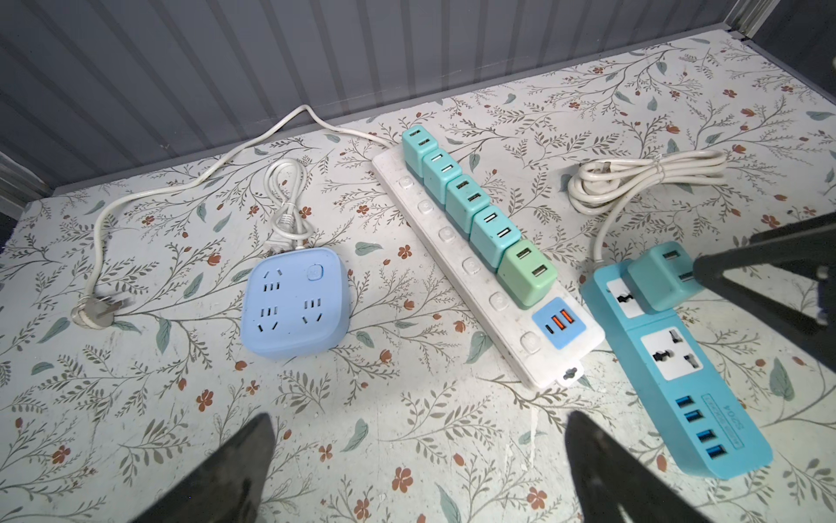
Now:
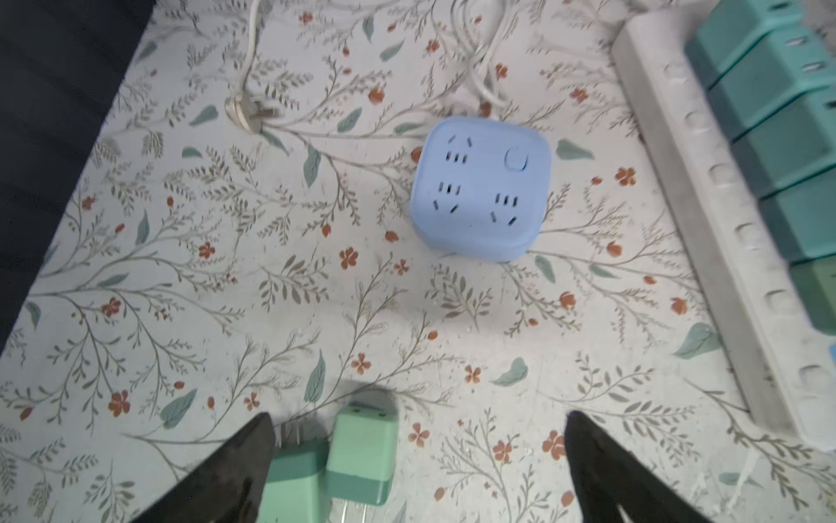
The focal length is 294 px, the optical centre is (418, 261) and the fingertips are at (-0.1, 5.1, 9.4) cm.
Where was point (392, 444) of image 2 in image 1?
out of view
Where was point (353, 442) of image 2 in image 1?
out of view
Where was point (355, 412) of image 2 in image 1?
out of view
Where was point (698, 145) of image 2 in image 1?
[428, 221]
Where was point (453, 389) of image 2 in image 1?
[312, 474]
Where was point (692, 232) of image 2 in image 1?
[448, 274]
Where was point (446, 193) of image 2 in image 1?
[267, 316]
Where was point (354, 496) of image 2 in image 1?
out of view
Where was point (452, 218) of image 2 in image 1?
[274, 333]
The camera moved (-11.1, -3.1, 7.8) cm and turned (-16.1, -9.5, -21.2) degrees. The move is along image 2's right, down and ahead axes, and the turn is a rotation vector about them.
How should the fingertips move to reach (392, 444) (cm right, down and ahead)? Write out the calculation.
In image 1: out of view, so can't triangulate
Estimated depth: about 18.8 cm
Right of the camera: about -1.7 cm
Down from the camera: about 10.9 cm
Offset = (right, down, depth) - fingertips = (-1.7, 10.9, 18.8) - (-0.1, 5.1, 9.4) = (-1.6, 5.8, 9.4) cm
If I closed now, would that point be between the fingertips? no
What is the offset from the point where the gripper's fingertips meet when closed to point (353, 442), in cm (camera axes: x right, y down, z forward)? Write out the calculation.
In image 1: out of view, so can't triangulate
Estimated depth: about 18.6 cm
Right of the camera: about -4.1 cm
Down from the camera: about 10.7 cm
Offset = (right, down, depth) - fingertips = (-4.1, 10.7, 18.6) - (-0.1, 5.1, 9.4) = (-4.0, 5.6, 9.2) cm
If I closed now, would that point be between the fingertips? no
